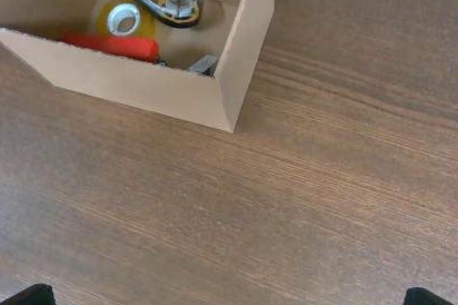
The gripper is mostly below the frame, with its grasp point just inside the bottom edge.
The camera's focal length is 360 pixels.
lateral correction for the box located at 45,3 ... Left: 17 centimetres.
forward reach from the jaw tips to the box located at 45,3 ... 28 centimetres.
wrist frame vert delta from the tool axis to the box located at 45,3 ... Up: 7 centimetres.
